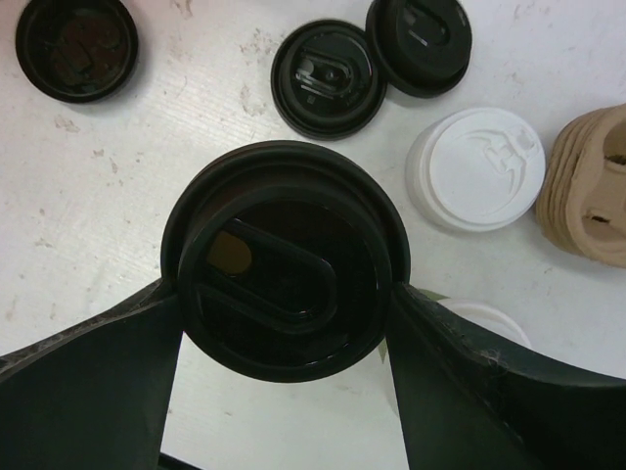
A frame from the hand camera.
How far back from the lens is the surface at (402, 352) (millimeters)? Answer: 124 mm
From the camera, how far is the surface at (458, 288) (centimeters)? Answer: 36.2 cm
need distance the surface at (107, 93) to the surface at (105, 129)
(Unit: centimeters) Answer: 3.5 cm
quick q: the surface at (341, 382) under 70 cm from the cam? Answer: Yes
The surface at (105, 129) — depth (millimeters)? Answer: 335 mm
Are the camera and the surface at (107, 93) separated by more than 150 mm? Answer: Yes
